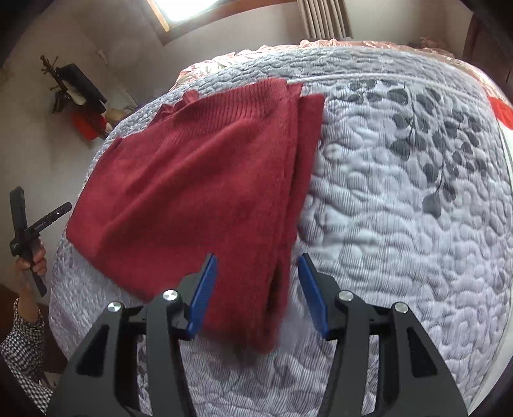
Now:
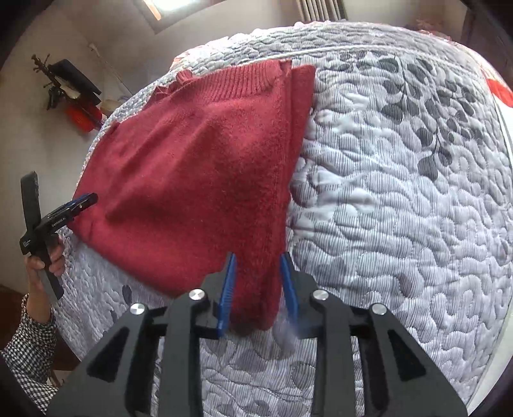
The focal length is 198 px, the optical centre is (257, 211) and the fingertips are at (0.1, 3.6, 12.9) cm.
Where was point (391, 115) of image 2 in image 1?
[399, 151]
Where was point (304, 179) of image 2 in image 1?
[311, 218]
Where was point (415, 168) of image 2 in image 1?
[419, 207]
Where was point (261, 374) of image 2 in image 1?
[262, 400]
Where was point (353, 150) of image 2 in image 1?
[361, 190]
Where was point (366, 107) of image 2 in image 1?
[375, 144]
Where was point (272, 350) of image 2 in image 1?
[274, 380]
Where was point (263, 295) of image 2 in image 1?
[262, 319]
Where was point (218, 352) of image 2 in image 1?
[221, 379]
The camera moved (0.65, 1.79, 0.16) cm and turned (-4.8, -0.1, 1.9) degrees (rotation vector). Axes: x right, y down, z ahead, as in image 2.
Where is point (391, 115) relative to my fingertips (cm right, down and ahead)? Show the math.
Match in image 1: (399, 151)
Lens distortion: too large to triangulate
Estimated depth: about 14.0 cm
Right of the camera: about 12.8 cm
Down from the camera: about -9.2 cm
Offset = (right, down, depth) - fingertips = (12.8, -9.2, 14.0) - (0.1, 3.6, 12.9) = (12.7, -12.8, 1.1) cm
Would the fingertips close on that exact spot? no
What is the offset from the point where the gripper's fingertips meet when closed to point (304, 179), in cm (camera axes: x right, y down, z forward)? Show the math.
Match in image 1: (311, 218)
Lens distortion: small
Without the rotation = (311, 218) rotated by (4.8, 0.1, -1.9) degrees = (311, 200)
Parallax in y = 200 - 179 = 21 px
Pixels from centre = 200 - 211 = -11 px
Depth = (focal length * move down - pixels from centre * move ahead) / parallax = (198 * 1.79 - (-11) * 0.16) / 21 = (354.42 - (-1.76)) / 21 = 356.18 / 21 = 17.0 cm
Right of the camera = (x - centre x) * depth / focal length = (304 - 257) * 17.0 / 198 = 4.0 cm
Down from the camera = (y - centre y) * depth / focal length = (179 - 211) * 17.0 / 198 = -2.7 cm
Offset = (right, down, depth) - fingertips = (4.0, -2.7, 17.0) - (0.1, 3.6, 12.9) = (3.9, -6.3, 4.1) cm
Would the fingertips close on that exact spot? no
